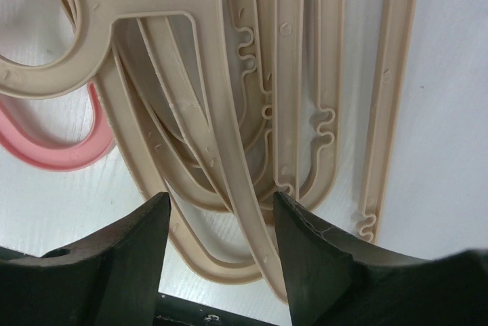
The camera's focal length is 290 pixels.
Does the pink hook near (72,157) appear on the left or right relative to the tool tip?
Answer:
Left.
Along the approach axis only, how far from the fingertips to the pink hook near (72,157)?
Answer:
42 mm.
